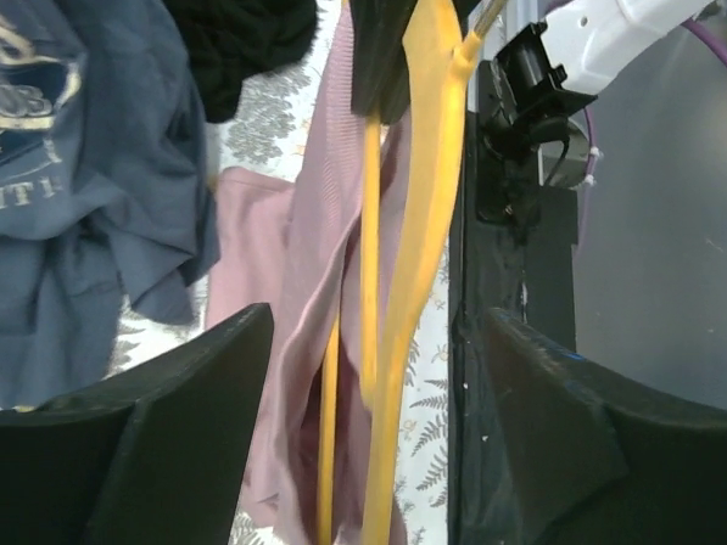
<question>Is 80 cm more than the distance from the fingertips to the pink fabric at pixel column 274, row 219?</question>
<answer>yes</answer>
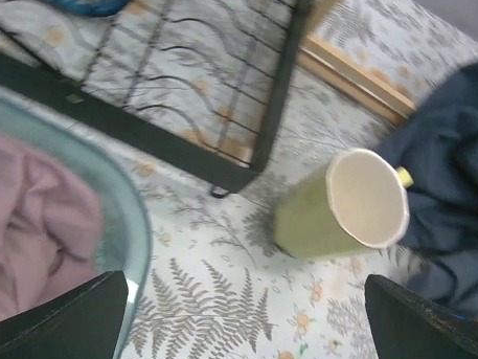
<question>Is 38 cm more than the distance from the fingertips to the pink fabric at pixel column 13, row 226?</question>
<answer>yes</answer>
